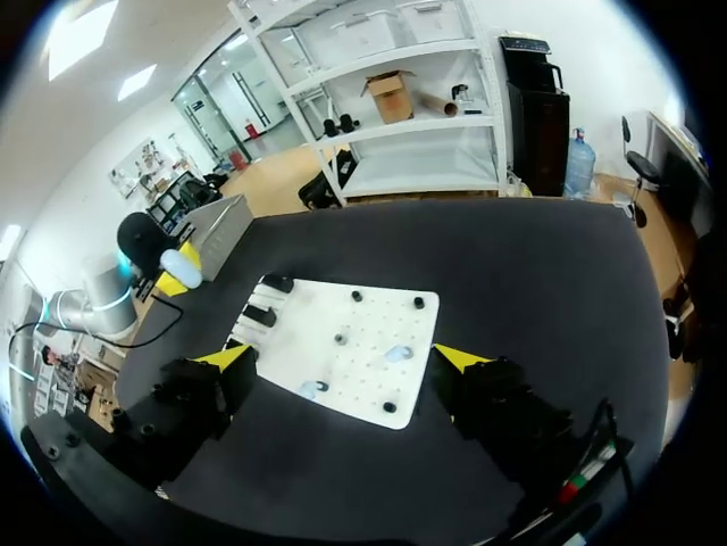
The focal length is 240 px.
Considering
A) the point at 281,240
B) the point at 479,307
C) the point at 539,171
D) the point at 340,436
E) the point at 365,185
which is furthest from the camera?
the point at 365,185

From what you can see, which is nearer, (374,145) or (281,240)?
(281,240)

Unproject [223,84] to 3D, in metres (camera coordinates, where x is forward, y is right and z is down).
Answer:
(2.767, -2.122, -3.040)

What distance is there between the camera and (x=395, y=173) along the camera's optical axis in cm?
159.7

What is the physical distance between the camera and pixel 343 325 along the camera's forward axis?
291 mm

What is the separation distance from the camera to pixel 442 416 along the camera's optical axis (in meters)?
0.186

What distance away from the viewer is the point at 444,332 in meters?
0.242

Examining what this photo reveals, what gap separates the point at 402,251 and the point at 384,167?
5.092 ft

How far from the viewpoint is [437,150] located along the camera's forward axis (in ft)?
5.228

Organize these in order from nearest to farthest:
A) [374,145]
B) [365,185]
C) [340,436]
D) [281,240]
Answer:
[340,436] → [281,240] → [365,185] → [374,145]

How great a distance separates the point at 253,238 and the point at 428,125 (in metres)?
1.058

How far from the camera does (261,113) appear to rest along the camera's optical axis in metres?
3.158

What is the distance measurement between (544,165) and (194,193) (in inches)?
121.98

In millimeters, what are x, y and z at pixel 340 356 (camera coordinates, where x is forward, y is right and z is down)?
(266, -11, 106)

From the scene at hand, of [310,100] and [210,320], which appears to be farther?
[310,100]

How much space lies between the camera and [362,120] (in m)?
1.415

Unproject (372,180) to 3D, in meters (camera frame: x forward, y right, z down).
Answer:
(1.652, 0.163, -0.610)

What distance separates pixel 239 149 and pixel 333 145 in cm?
343.0

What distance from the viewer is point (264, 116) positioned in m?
3.201

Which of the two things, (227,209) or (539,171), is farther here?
(539,171)

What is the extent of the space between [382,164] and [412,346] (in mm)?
1748

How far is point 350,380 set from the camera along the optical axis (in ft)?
0.795

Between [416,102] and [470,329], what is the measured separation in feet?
5.239
